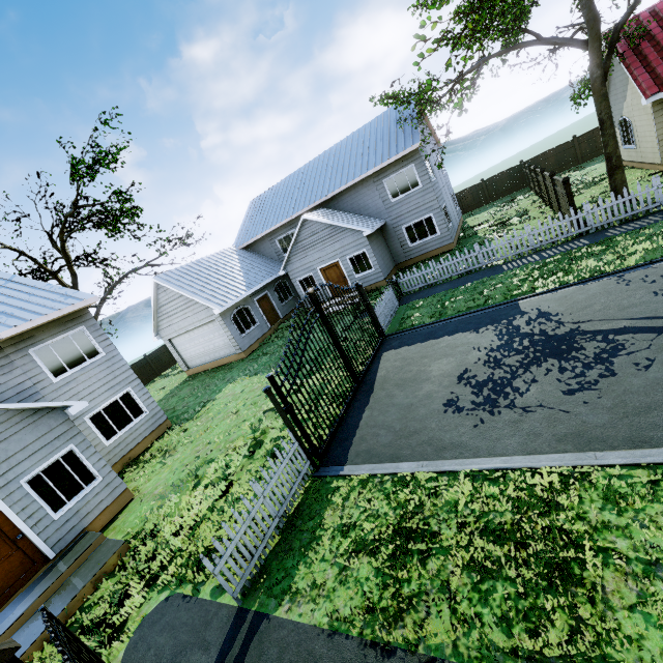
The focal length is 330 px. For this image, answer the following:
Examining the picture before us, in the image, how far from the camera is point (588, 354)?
7.16 m

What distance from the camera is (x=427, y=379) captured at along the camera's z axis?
9.22 m

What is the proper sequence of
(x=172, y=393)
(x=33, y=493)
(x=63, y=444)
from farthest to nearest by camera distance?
(x=172, y=393) > (x=63, y=444) > (x=33, y=493)

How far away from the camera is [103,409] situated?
13.0 metres

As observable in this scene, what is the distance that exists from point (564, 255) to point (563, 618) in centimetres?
1210

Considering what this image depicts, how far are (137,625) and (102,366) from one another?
9.92 meters

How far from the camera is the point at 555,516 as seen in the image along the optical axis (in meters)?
4.54

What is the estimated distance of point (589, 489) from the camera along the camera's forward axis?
4730mm

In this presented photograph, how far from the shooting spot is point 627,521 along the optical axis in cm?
416

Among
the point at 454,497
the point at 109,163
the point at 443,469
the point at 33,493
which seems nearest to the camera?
the point at 454,497

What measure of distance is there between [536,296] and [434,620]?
9655mm

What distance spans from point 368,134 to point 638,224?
16.5 metres

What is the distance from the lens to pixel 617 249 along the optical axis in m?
10.6

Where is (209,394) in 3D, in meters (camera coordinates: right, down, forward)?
(-6.18, 3.18, 16.83)

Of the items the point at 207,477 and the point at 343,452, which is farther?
the point at 207,477

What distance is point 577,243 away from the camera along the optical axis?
12555 millimetres

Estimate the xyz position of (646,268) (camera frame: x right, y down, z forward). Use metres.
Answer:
(8.71, -1.73, 9.16)

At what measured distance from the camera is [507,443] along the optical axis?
6105mm

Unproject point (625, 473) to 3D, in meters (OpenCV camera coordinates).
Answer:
(4.18, 2.03, 4.71)

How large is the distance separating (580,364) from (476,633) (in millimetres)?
5581

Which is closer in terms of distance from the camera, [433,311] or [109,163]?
[433,311]

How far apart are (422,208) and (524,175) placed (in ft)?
47.7

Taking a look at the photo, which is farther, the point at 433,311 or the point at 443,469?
the point at 433,311
